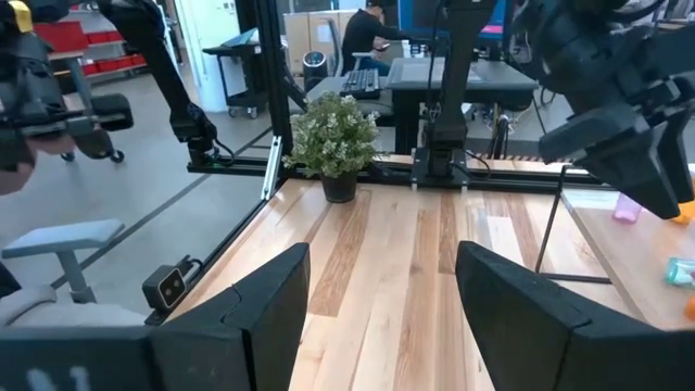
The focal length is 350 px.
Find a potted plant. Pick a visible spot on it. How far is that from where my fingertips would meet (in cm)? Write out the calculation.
Where the fingertips would meet: at (386, 256), depth ≈ 10.9 cm
Potted plant: at (333, 131), depth ≈ 63.8 cm
Ahead = object depth − fingertip depth = 63.8 − 10.9 = 52.9 cm
Right of the fingertips ≈ -4.3 cm
Down from the fingertips ≈ -13.6 cm
Distance = √(ahead² + right² + down²) = √(52.9² + (-4.3)² + (-13.6)²) = 54.8 cm
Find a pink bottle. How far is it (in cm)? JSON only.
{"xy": [626, 213], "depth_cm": 39.2}
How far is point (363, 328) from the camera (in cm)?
45.9
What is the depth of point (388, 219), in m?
0.691
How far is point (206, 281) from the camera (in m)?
0.552
